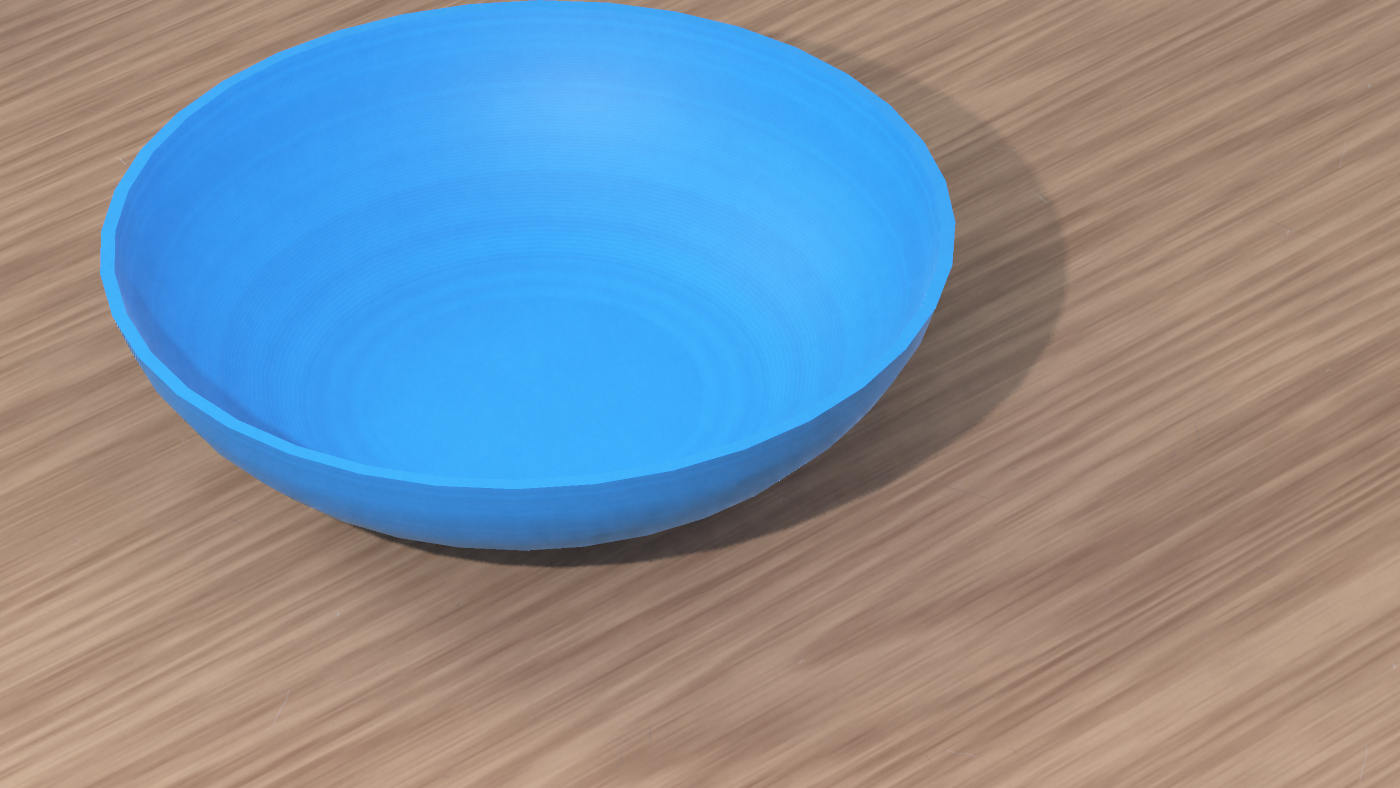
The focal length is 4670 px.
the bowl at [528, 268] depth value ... 1052 millimeters
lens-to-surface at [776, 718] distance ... 934 millimeters
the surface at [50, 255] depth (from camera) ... 1067 millimeters
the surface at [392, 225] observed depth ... 1052 millimeters
